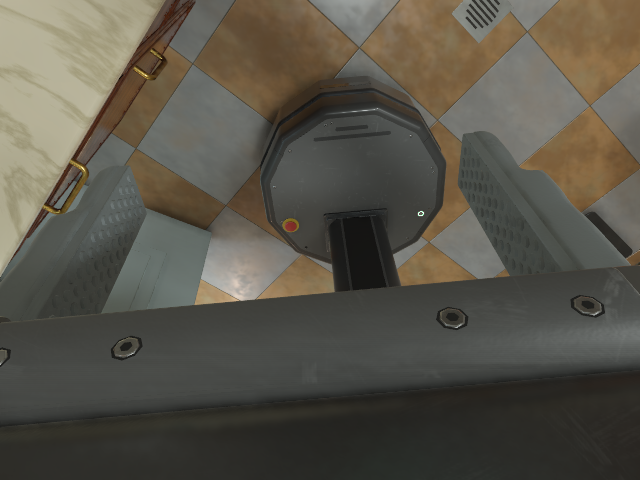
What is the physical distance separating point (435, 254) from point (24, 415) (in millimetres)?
1762

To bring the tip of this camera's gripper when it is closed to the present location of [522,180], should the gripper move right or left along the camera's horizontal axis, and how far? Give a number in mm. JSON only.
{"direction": "right", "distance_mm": 62}

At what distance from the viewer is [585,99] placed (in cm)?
143.2

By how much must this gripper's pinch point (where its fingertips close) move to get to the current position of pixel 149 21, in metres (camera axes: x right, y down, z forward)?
(-0.171, -0.206, 0.328)

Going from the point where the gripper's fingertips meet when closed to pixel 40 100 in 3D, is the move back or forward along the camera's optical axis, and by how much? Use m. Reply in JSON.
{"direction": "forward", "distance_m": 0.367}

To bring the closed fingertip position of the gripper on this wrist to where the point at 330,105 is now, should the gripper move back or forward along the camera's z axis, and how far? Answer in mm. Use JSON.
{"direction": "forward", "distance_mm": 998}

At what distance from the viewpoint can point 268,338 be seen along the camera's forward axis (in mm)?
72

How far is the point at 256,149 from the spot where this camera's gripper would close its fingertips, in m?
1.357

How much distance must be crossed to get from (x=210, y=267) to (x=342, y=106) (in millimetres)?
869

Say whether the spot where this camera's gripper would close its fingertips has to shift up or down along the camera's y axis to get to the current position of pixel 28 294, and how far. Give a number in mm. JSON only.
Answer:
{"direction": "down", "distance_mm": 35}

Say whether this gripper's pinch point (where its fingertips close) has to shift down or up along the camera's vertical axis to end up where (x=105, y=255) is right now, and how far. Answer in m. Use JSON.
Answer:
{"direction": "down", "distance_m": 0.027}

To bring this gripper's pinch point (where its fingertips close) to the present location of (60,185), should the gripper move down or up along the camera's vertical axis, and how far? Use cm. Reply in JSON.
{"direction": "up", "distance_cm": 7.0}

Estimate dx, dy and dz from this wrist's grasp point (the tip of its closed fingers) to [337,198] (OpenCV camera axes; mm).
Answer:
(56, -92, 1134)

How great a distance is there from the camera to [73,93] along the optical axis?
0.526 metres

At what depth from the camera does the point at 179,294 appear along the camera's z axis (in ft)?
4.449

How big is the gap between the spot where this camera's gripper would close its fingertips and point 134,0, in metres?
0.423

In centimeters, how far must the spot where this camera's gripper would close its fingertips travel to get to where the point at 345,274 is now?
96.6

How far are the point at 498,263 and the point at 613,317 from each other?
6.065 feet

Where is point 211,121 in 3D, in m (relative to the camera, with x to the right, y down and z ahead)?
(-0.329, -0.359, 1.420)

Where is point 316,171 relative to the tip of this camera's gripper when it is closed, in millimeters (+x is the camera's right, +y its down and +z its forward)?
(-2, -160, 1083)
